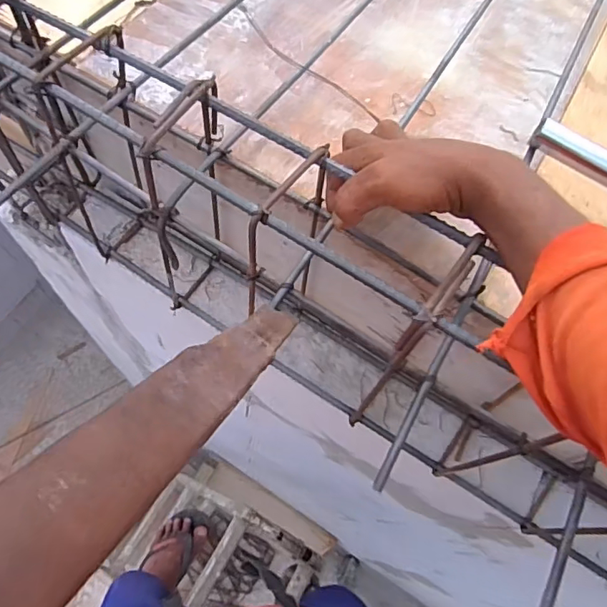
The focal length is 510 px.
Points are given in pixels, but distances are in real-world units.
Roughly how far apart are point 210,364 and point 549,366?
18.3 cm

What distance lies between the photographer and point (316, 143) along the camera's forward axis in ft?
1.43

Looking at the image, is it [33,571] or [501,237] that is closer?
[33,571]

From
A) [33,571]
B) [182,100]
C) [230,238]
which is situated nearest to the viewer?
[33,571]

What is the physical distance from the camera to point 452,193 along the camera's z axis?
310 mm

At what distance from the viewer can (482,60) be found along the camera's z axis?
1.626 feet

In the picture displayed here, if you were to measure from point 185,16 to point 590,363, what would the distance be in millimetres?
459

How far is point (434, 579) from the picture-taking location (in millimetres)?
1855

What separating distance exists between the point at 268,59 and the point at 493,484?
0.49m

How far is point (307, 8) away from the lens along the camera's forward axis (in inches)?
19.68

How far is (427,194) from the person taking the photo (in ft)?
1.02

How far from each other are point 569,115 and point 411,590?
7.988 ft

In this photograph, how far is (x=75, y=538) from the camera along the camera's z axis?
0.12 meters

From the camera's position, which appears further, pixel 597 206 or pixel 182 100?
pixel 597 206

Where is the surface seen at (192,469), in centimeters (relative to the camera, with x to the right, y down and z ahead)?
(-45.6, 66.8, 216.5)

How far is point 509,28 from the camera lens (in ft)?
1.71

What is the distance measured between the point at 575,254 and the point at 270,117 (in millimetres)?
280

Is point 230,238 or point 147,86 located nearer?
point 147,86

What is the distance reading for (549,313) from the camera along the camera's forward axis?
28.0cm

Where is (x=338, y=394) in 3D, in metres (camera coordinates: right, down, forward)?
(0.037, 0.094, 0.562)

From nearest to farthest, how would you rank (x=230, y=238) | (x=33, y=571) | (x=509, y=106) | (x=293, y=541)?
(x=33, y=571), (x=509, y=106), (x=230, y=238), (x=293, y=541)

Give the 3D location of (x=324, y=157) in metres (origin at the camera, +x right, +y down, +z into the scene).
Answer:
(0.014, -0.099, 0.335)
